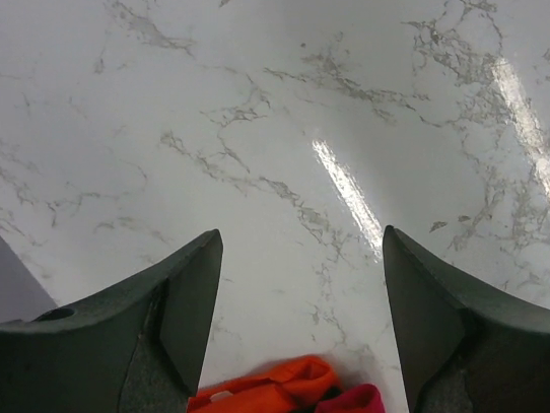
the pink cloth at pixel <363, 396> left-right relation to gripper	Right
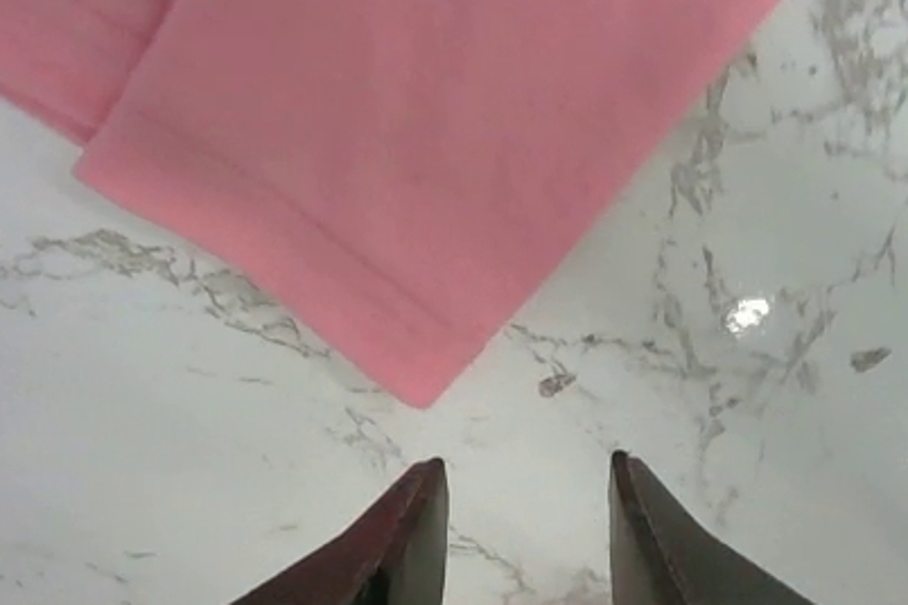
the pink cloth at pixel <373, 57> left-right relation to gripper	Left
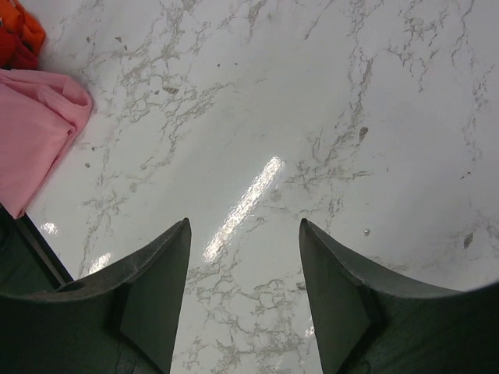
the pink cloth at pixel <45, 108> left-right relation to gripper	Left
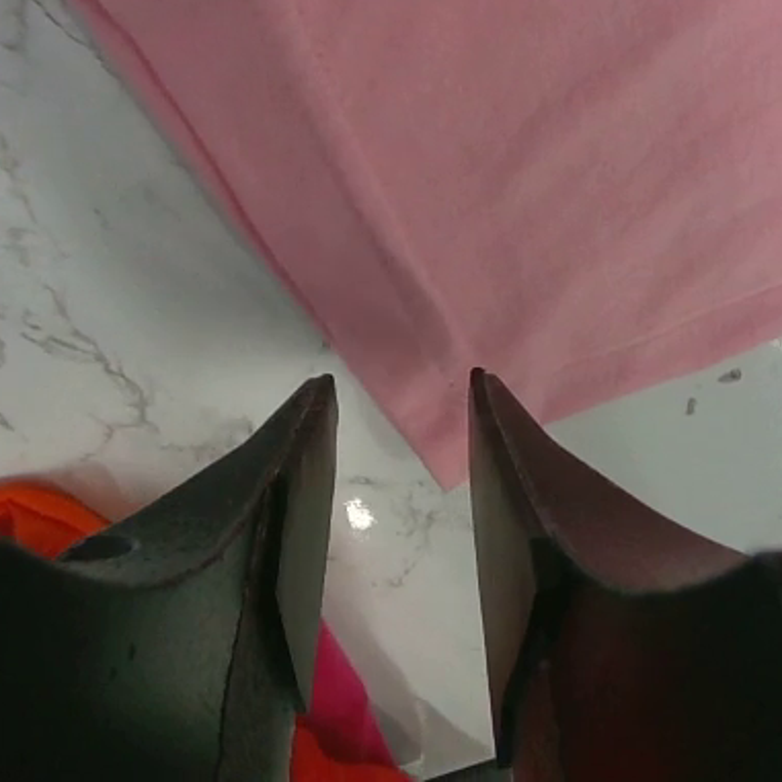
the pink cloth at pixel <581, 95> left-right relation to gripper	Right
